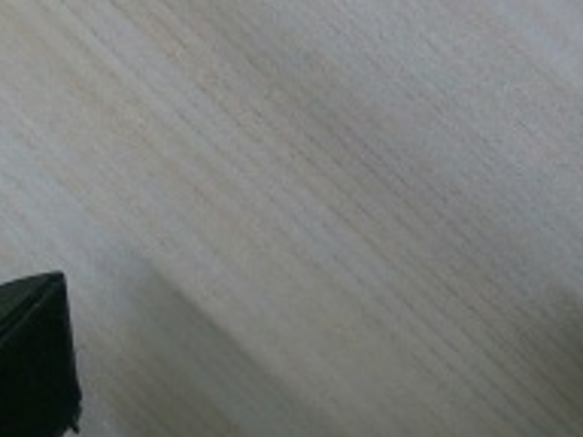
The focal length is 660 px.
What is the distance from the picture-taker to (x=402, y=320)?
109 millimetres

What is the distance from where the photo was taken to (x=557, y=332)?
4.25 inches

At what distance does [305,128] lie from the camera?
4.46 inches

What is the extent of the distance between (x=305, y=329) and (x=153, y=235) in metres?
0.030

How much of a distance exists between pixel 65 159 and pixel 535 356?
8.6cm

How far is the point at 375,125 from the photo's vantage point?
0.113m

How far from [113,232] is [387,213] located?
46 millimetres

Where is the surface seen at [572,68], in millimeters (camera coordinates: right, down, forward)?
(49, -26, 114)

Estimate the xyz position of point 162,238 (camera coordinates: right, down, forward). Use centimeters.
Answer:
(-2.1, 0.3, 11.2)

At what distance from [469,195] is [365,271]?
2.2 centimetres

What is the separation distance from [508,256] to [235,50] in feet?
0.191

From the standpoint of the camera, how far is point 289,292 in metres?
0.110

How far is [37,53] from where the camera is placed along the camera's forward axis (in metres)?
0.116

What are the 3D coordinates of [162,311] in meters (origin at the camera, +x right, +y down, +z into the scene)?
(-0.021, 0.015, 0.110)

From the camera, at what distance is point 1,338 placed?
0.236 ft

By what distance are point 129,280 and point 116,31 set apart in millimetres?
43

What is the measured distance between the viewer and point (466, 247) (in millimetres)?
110

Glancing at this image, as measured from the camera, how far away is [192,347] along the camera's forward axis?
10.9 cm
